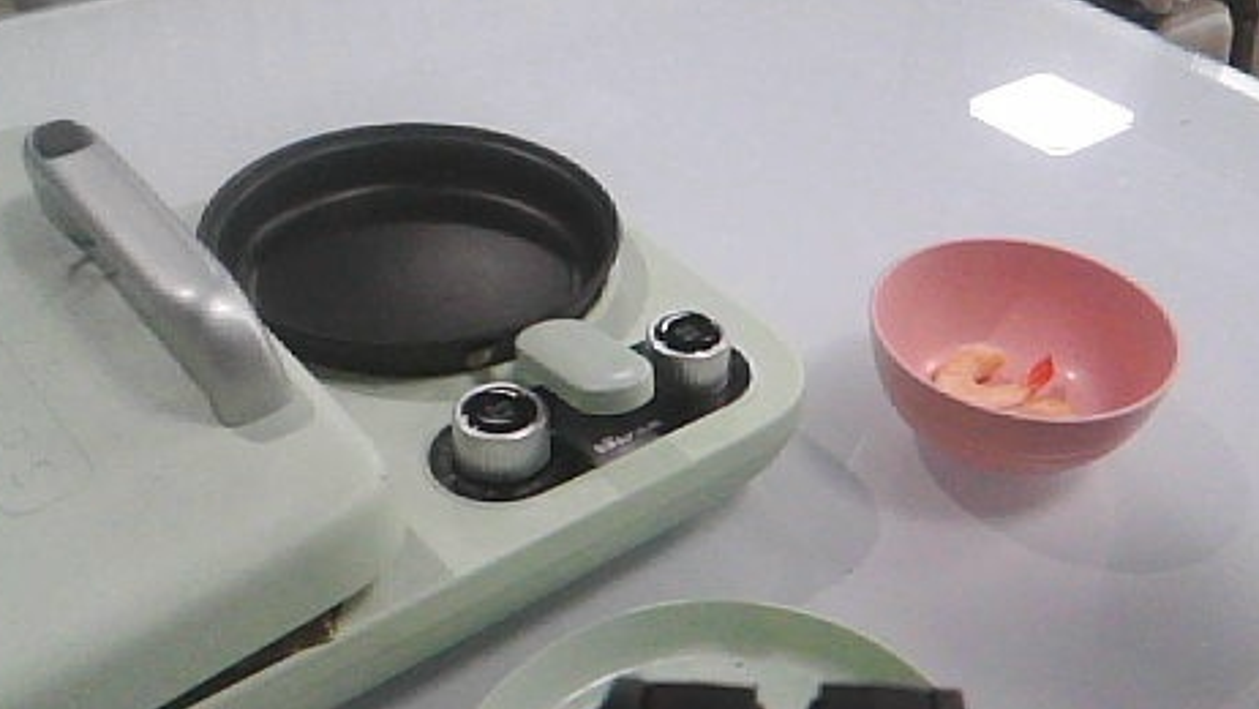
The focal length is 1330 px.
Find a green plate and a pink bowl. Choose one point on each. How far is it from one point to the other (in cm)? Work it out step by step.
Green plate: pixel (783, 653), depth: about 49.0 cm
Pink bowl: pixel (1026, 298), depth: about 63.2 cm
Gap in the image plane: about 18.8 cm
Depth gap = 63.2 - 49.0 = 14.2 cm
Total distance = sqrt(gap in the image plane^2 + depth gap^2) = sqrt(18.8^2 + 14.2^2) = 23.6 cm
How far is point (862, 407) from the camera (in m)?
0.62
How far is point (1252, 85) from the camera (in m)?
0.92
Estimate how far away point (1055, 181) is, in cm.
79.6
